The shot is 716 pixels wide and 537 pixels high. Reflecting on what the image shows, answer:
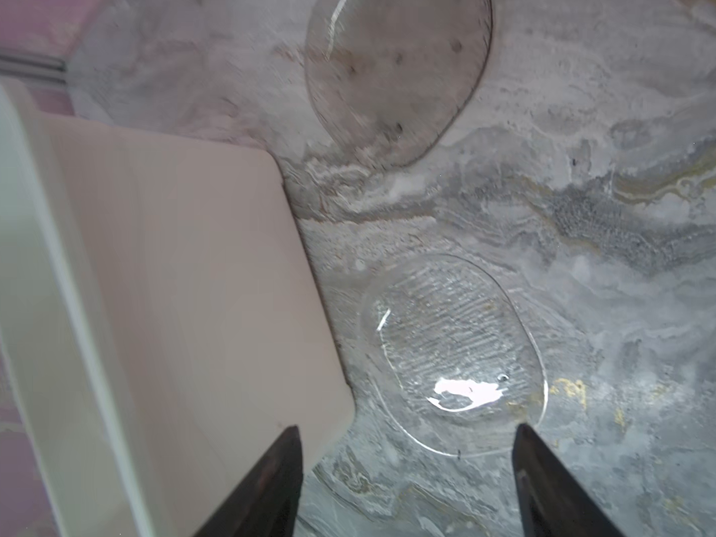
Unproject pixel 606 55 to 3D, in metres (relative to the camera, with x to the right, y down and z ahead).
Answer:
(0.137, -0.110, 0.164)

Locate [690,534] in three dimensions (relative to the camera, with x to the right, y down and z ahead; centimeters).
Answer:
(20.2, 15.2, 18.6)

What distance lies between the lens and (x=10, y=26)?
577 millimetres

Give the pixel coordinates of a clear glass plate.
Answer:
(453, 355)

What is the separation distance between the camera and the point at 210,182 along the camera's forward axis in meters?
0.285

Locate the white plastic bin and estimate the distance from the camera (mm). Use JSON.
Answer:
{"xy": [182, 271], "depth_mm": 242}

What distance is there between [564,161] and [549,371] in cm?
13.2

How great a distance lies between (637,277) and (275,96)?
0.327 m

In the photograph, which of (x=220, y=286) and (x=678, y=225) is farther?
(x=220, y=286)

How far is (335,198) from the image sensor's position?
12.19 inches

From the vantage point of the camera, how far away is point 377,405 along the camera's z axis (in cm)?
32.9

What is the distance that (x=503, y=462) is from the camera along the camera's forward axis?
0.081m

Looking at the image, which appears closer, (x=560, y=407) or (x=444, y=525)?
(x=560, y=407)

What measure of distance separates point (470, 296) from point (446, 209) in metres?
0.064

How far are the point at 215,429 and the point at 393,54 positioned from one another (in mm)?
271

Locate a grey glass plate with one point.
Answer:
[395,57]

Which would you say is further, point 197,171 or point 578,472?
point 197,171

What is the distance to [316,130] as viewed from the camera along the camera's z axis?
30.8 cm

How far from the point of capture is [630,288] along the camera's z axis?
17.8 centimetres

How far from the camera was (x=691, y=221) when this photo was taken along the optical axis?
0.502ft
